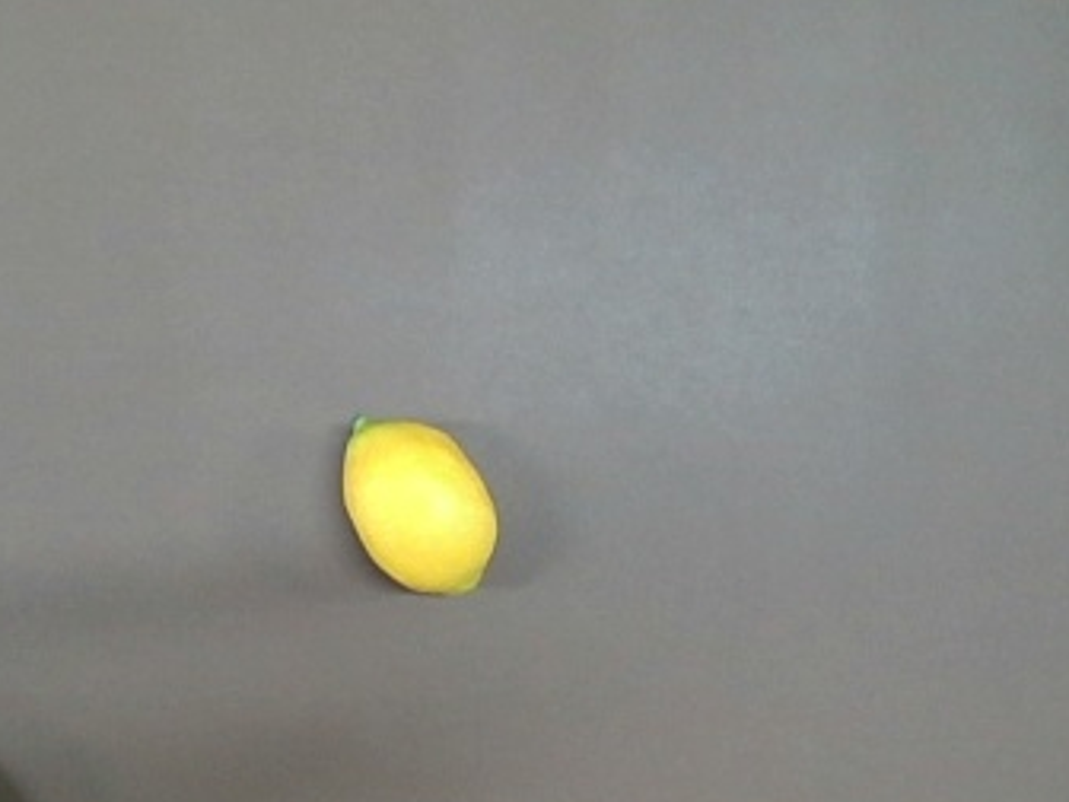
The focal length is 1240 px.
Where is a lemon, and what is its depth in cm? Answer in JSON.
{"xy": [418, 501], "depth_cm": 54.0}
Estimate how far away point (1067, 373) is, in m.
0.575
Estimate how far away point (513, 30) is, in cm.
55.7
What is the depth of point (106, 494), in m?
0.593
